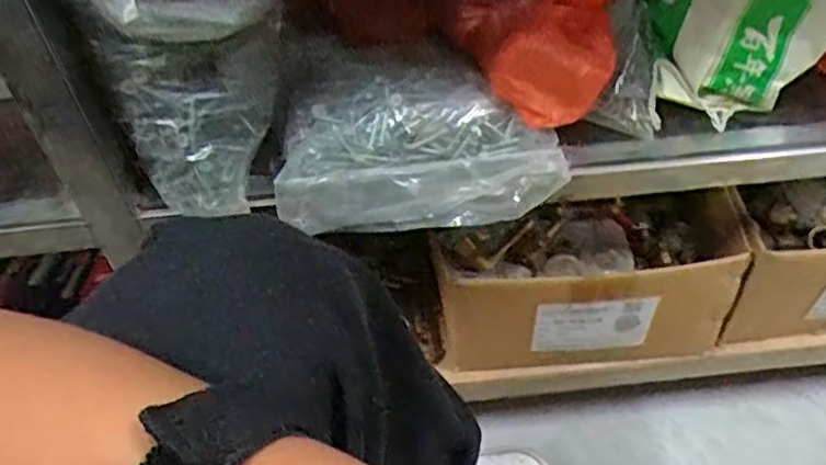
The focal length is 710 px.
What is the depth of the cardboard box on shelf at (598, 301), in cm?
57.3
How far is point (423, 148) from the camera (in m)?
0.392
